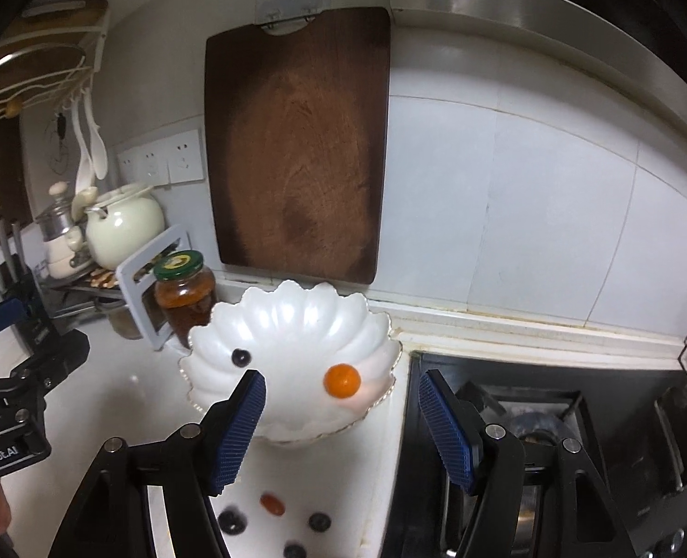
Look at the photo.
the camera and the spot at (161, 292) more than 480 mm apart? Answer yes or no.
No
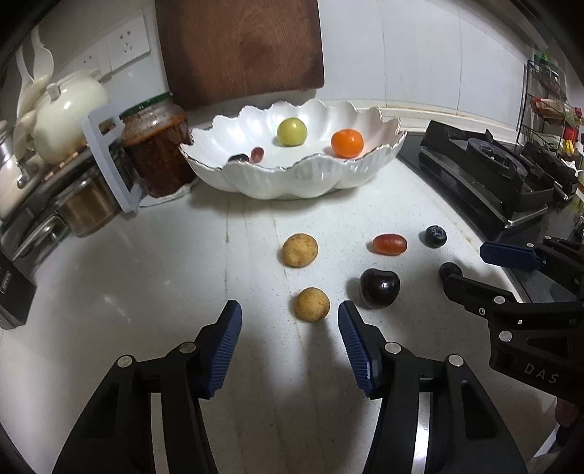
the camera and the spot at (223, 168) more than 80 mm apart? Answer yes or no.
Yes
